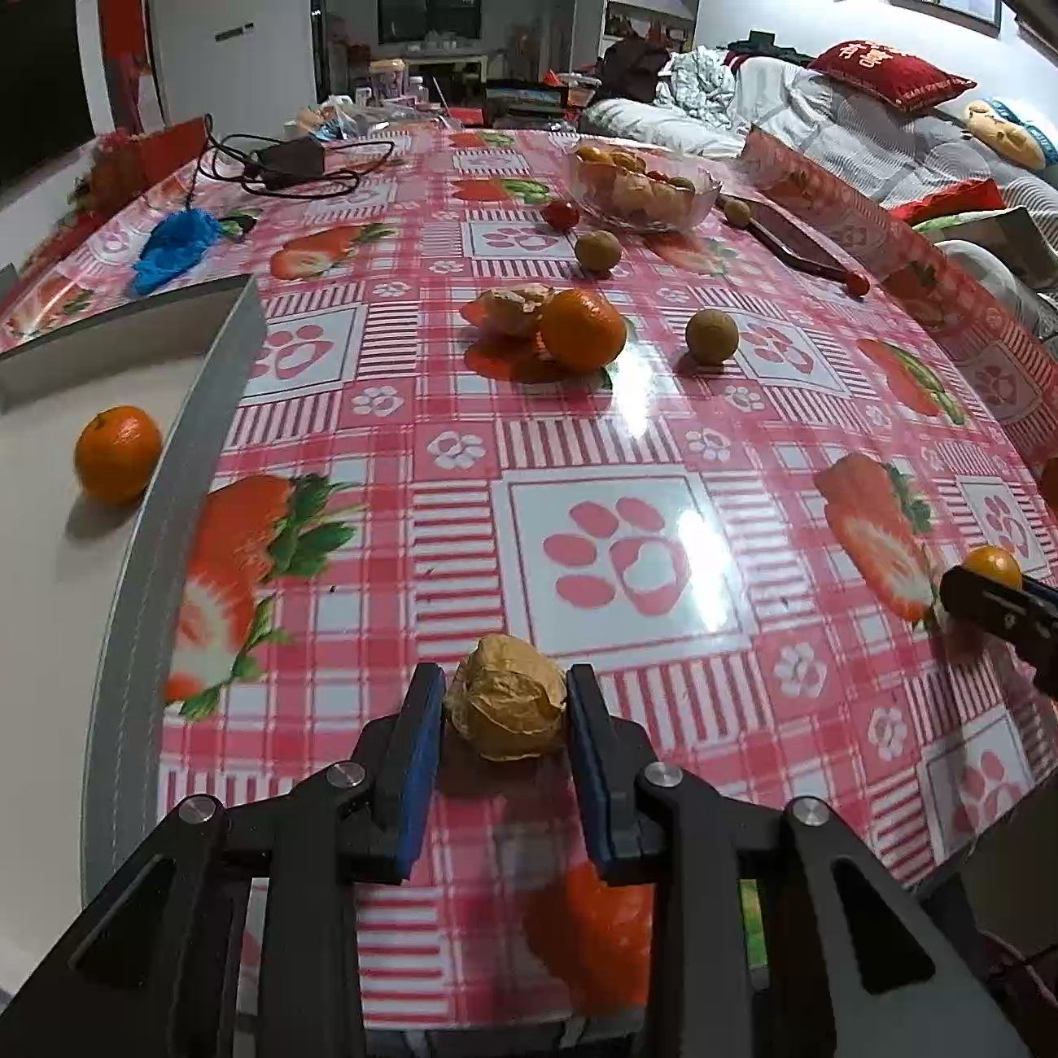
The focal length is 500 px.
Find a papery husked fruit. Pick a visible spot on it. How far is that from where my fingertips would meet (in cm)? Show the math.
Where the fingertips would meet: pixel (499, 684), depth ≈ 13.1 cm
Papery husked fruit: pixel (507, 698), depth ≈ 10.2 cm
Ahead = object depth − fingertip depth = 10.2 − 13.1 = -2.9 cm
Right of the fingertips ≈ 0.2 cm
Down from the fingertips ≈ -0.5 cm
Total distance = √(ahead² + right² + down²) = √((-2.9)² + 0.2² + (-0.5)²) = 2.9 cm
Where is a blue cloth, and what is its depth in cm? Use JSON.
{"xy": [177, 249], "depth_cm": 26.4}
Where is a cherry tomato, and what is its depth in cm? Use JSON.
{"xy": [560, 214], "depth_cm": 27.3}
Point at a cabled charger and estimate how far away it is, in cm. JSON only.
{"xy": [287, 161], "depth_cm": 34.6}
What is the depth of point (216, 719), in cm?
11.5
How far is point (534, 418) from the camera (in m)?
0.178
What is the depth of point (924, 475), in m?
0.181
